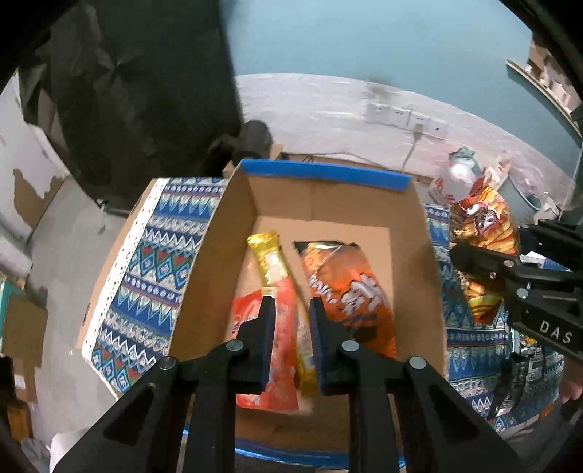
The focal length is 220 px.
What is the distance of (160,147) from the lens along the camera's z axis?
462 millimetres

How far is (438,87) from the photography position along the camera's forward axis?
1.669 feet

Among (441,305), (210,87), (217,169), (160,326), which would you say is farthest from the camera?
(217,169)

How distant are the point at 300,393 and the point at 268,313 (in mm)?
180

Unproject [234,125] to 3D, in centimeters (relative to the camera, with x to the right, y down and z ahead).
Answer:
(-22.2, -47.7, 77.9)

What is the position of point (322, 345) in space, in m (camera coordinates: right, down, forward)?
(0.013, 0.041, 0.084)

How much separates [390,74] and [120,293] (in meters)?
0.954

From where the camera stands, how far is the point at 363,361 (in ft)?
0.225

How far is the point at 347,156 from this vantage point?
904 millimetres

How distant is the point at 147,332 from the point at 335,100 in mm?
878

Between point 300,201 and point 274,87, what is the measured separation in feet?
2.140

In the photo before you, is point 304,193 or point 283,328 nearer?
point 283,328

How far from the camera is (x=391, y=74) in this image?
1.771ft

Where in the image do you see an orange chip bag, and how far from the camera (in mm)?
(350, 287), 221 mm

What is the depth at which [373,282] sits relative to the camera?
22.4cm

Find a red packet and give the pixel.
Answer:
(248, 317)

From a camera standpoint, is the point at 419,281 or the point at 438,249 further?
the point at 438,249

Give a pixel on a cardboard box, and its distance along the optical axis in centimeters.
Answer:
[204,255], 21.1 centimeters

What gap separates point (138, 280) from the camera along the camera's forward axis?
0.309m

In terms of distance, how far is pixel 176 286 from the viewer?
0.309m
